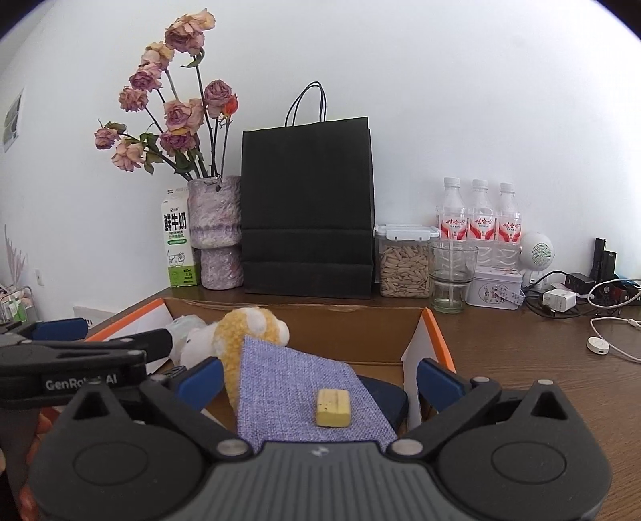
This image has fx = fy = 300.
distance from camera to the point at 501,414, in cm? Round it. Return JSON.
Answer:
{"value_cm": 8}
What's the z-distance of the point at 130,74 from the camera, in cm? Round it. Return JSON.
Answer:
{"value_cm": 61}
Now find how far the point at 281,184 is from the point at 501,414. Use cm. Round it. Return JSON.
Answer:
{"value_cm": 52}
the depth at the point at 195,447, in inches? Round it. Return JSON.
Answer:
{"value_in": 2}
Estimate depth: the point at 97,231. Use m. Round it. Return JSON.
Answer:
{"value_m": 0.81}
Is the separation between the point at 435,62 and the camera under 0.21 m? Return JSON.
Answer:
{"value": false}
